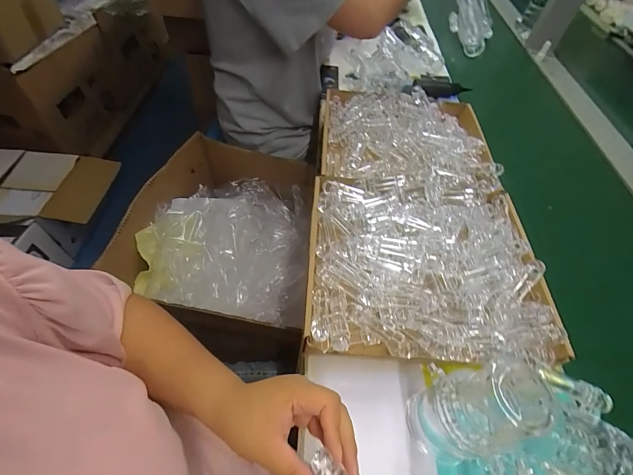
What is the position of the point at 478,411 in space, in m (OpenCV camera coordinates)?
(0.133, 0.144, 0.271)

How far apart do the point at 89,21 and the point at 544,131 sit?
6.415ft

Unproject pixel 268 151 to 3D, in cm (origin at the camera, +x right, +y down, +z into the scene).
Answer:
(-12.4, -22.3, 84.8)

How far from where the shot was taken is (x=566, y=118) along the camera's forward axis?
1040 mm

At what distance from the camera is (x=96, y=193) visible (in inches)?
51.58

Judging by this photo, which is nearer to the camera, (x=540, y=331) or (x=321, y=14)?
(x=540, y=331)

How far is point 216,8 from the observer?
718 mm

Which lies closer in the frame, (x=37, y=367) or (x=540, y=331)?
(x=37, y=367)

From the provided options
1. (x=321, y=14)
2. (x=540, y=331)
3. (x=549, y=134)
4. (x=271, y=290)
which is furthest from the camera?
(x=549, y=134)

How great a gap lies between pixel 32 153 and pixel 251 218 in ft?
3.789

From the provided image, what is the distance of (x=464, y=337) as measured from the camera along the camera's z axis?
385mm

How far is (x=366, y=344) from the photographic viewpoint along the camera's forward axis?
42.0 cm

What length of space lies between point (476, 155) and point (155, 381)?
24.06 inches

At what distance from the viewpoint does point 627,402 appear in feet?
2.400

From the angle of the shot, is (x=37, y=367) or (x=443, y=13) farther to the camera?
(x=443, y=13)

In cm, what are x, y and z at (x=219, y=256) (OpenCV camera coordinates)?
(-21.0, 4.2, 71.2)

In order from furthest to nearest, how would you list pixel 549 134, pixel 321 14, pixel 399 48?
pixel 549 134
pixel 399 48
pixel 321 14

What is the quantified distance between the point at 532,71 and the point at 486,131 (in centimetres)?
22.3

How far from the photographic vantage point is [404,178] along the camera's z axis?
1.718ft

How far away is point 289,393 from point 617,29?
1724mm

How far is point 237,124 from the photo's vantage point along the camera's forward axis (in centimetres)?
83.1

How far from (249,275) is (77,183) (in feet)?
3.442

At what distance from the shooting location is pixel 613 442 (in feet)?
1.093
